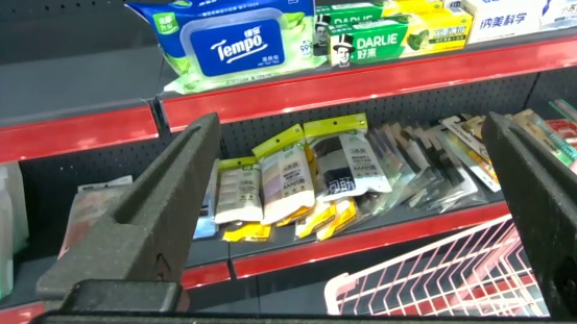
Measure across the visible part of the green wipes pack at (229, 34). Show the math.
Actual span ≈ 16.1 cm
Opposite edges: (161, 47), (313, 19)
Span in the image = √((313 − 161)² + (47 − 19)²) = 155 px
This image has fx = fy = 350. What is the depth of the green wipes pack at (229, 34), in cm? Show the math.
Depth = focal length × actual span ÷ span in the image = 350 × 16.1 ÷ 155 = 36.4 cm
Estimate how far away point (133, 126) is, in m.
0.397
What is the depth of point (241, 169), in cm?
79.8
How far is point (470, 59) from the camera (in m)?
0.450
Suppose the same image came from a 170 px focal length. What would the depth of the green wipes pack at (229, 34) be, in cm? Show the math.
Depth = focal length × actual span ÷ span in the image = 170 × 16.1 ÷ 155 = 17.7 cm
